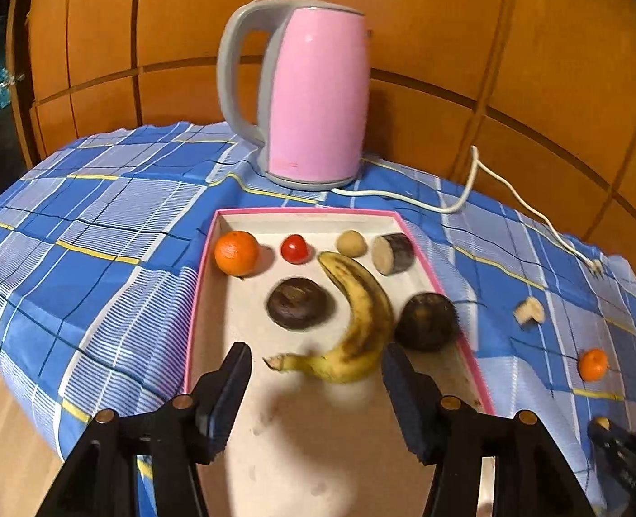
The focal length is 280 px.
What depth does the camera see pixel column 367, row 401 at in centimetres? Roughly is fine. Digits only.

17

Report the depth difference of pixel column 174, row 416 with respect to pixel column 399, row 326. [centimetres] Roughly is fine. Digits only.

-14

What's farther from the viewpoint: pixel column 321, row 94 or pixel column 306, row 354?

pixel column 321, row 94

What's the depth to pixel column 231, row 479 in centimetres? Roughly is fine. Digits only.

12

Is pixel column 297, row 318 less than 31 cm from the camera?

yes

